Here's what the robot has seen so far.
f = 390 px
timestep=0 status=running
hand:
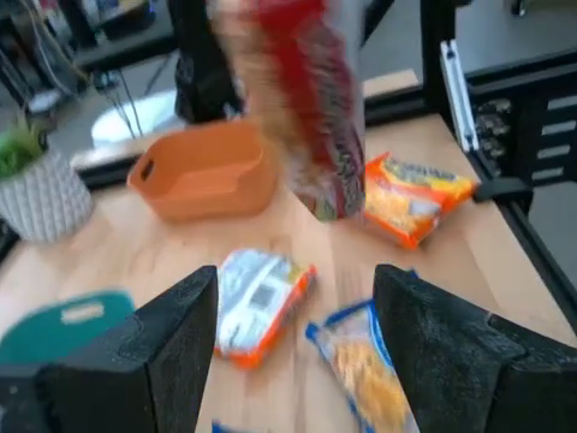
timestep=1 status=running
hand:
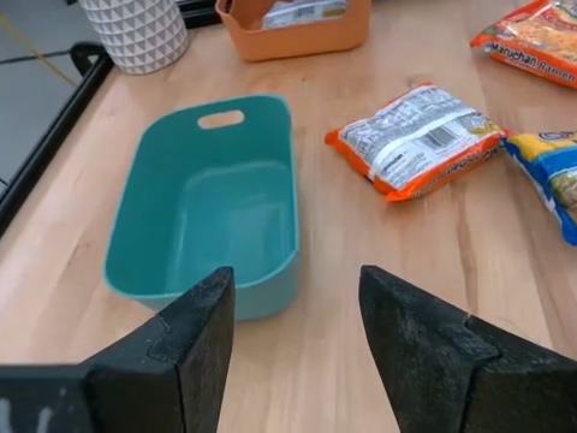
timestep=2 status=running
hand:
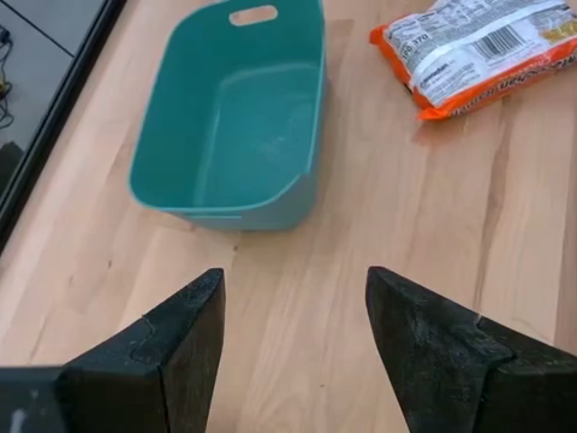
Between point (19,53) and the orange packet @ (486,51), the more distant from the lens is point (19,53).
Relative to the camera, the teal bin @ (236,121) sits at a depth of 39.5 cm.
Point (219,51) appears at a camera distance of 38.7 cm.
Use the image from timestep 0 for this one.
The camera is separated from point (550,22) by 263.9 cm.
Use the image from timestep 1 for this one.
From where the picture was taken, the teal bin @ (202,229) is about 38.3 cm away.
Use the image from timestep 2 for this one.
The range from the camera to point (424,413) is 7.8 cm.
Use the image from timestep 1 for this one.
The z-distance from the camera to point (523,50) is 42.0 cm.
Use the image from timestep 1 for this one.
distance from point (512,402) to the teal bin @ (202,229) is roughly 35.1 cm
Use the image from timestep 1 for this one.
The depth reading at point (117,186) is 45.4 cm.
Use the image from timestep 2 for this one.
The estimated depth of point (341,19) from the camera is 40.7 cm.
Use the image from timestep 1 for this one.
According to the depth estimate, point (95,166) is 48.5 cm from the camera.
